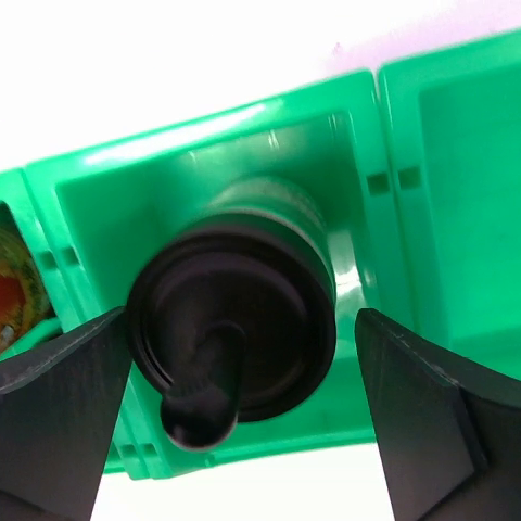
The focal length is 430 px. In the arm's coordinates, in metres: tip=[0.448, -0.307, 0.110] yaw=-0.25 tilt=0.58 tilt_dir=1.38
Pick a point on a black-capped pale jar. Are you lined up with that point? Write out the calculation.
Black-capped pale jar: pixel (233, 326)
Going straight down, the gripper lands at: (246, 315)
Error right in the picture ≈ -0.001 m
Error up in the picture ≈ 0.011 m, after correcting for the viewing angle (in raw pixels, the point is below the landing spot)
Picture right, in the arm's axes = (cos(yaw), sin(yaw)) = (cos(-0.25), sin(-0.25)) = (0.969, -0.247)
Picture up, in the arm's axes = (-sin(yaw), cos(yaw)) = (0.247, 0.969)
Move = error right × picture right + error up × picture up = -0.001 × (0.969, -0.247) + 0.011 × (0.247, 0.969) = (0.002, 0.011) m
New position = tip + move = (0.448, -0.307) + (0.002, 0.011) = (0.450, -0.296) m
Distance to move = √(0.002² + 0.011²) = 0.011 m
Lined up (within 0.02 m)? 0.011 < 0.02, so yes
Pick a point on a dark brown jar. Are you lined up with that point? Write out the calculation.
Dark brown jar: pixel (233, 288)
Going straight down, the gripper lands at: (246, 315)
Error right in the picture ≈ 0.000 m
Error up in the picture ≈ 0.022 m
Picture right, in the arm's axes = (cos(yaw), sin(yaw)) = (cos(-0.25), sin(-0.25)) = (0.969, -0.247)
Picture up, in the arm's axes = (-sin(yaw), cos(yaw)) = (0.247, 0.969)
Move = error right × picture right + error up × picture up = 0.000 × (0.969, -0.247) + 0.022 × (0.247, 0.969) = (0.005, 0.021) m
New position = tip + move = (0.448, -0.307) + (0.005, 0.021) = (0.453, -0.286) m
Distance to move = √(0.005² + 0.021²) = 0.022 m
Lined up (within 0.02 m)? 0.022 ≥ 0.02, so no
